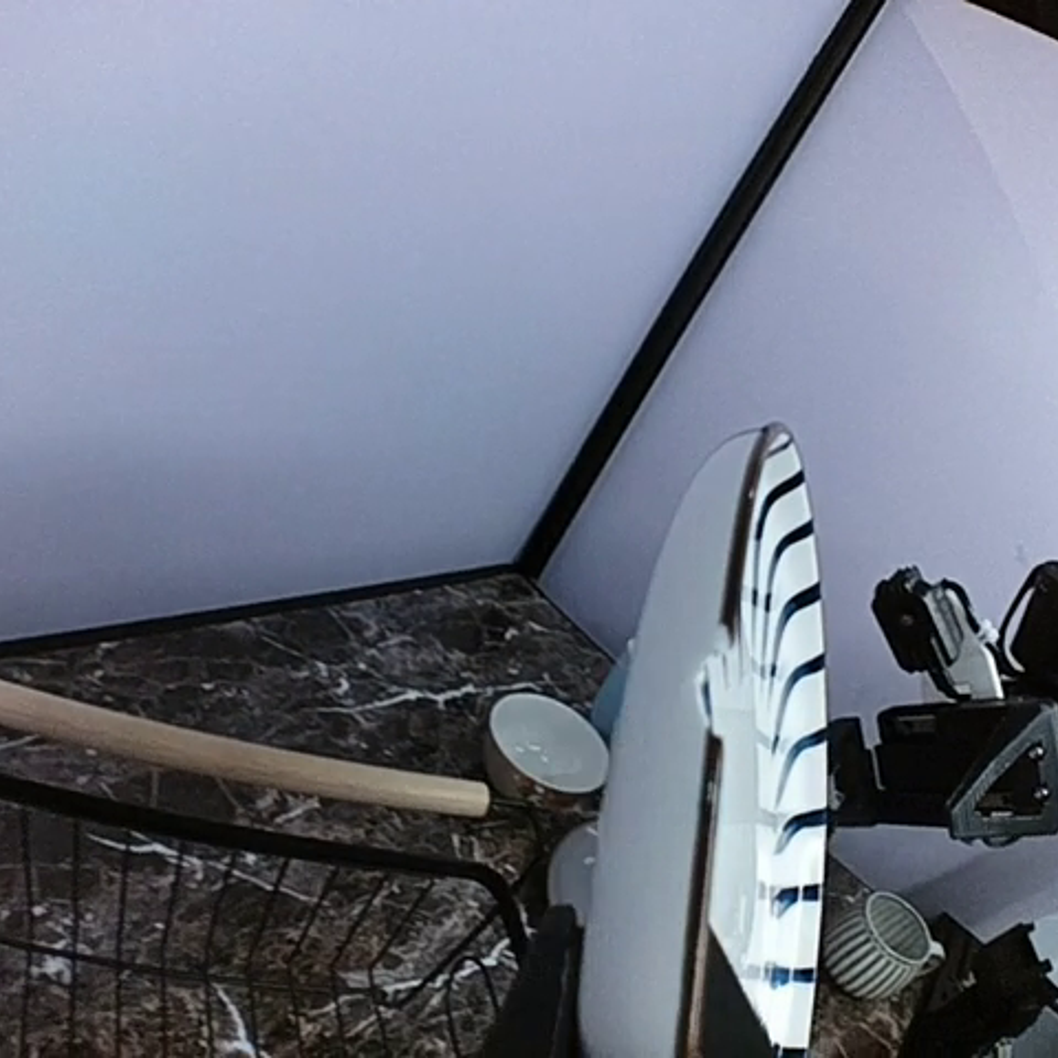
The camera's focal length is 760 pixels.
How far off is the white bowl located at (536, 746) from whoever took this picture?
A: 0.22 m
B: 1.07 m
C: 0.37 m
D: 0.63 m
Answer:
D
